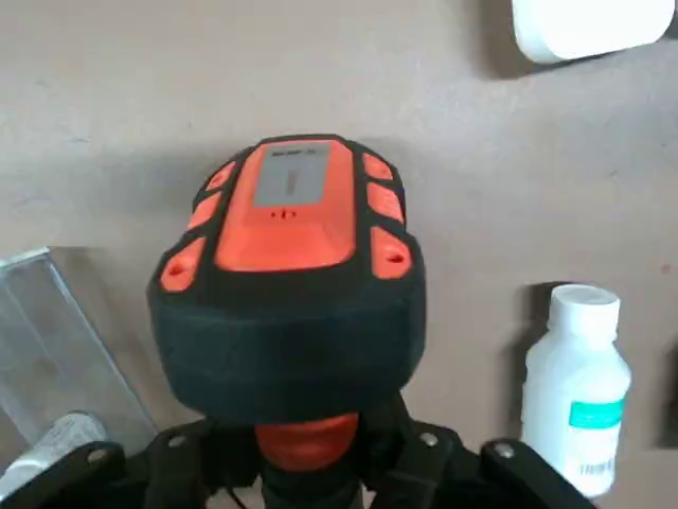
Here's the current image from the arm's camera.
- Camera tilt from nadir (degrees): 16 deg
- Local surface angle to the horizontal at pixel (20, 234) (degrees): 0 deg
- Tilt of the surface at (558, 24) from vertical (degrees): 72 deg
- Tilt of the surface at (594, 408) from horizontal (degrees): 9 deg
